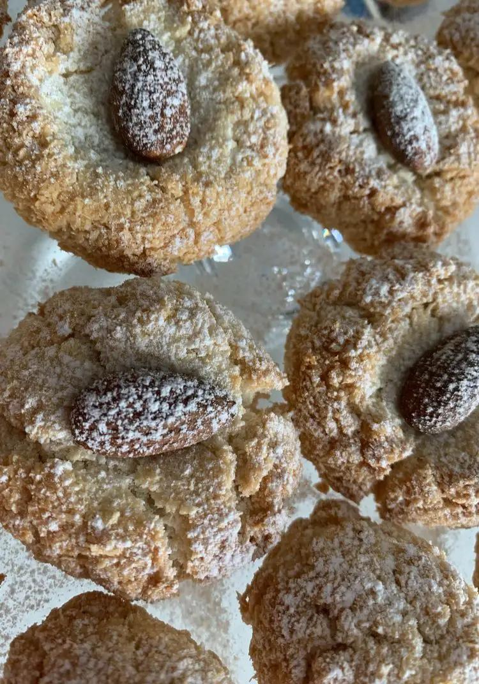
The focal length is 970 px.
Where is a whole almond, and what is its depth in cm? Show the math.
Location: (149, 412)
Endpoints: (70, 419), (236, 406)
Size in pixels = sqrt((236 - 70)**2 + (419 - 406)**2) = 167 px
Real size ~ 2.4 cm
Distance = focal length * real size / size in pixels = 970 * 2.4 / 167 = 13.9 cm
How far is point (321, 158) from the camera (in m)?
0.169
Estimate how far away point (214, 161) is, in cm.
15.5
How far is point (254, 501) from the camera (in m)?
0.149
